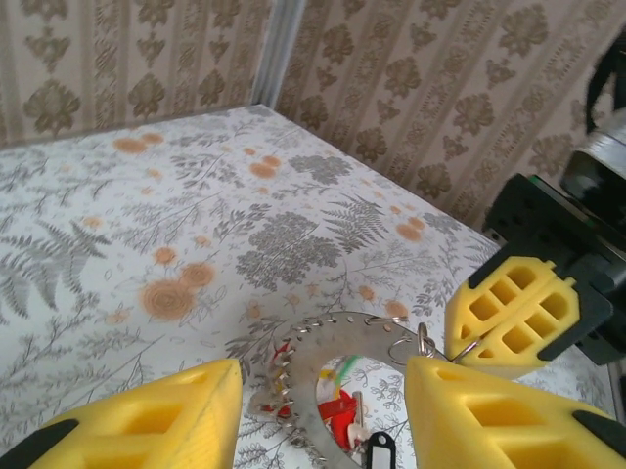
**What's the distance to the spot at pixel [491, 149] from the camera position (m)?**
0.648 m

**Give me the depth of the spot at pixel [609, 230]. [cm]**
18.4 cm

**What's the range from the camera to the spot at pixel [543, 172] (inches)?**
24.5 in

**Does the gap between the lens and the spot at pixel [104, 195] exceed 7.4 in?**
yes

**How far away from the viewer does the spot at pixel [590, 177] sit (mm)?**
158 mm

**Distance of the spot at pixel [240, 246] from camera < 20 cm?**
no

